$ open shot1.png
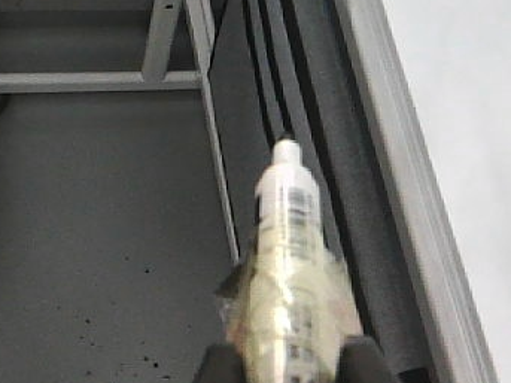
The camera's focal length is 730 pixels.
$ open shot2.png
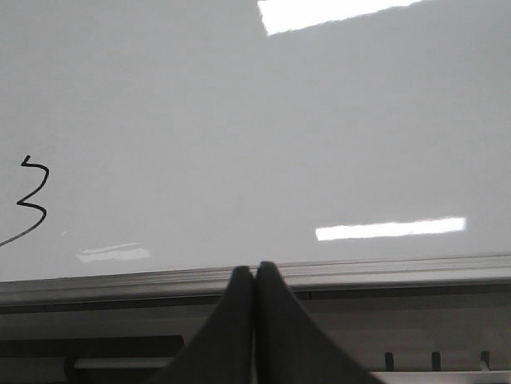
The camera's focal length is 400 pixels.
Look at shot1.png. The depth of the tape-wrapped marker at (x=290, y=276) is 12.8 centimetres.
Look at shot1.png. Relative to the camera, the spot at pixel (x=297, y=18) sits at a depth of 51.9 centimetres.
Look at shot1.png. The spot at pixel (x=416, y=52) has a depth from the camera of 34.6 centimetres.
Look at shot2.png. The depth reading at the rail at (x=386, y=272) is 29.6 centimetres.
